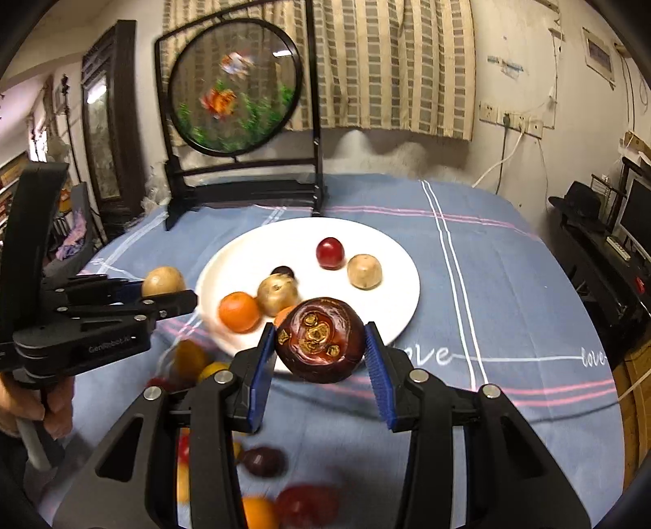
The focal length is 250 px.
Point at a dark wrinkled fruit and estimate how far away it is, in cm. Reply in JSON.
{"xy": [320, 338], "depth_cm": 10.5}
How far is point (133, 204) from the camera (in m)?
1.204
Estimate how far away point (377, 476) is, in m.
0.131
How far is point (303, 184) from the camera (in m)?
0.466
